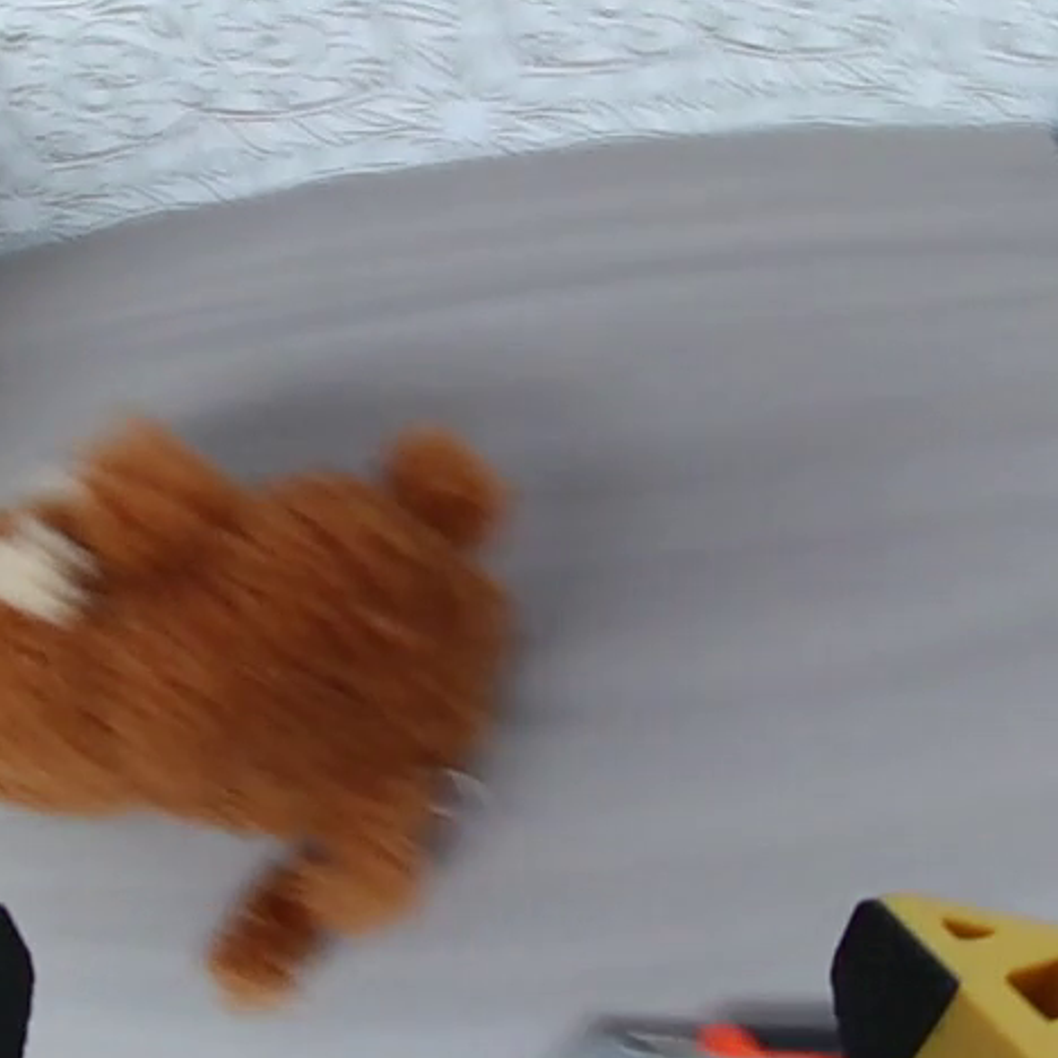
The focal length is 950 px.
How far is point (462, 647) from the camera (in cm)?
23.2
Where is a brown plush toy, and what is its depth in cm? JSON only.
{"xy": [166, 636], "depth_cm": 21.6}
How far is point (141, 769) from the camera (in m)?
0.221
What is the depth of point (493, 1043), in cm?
23.7
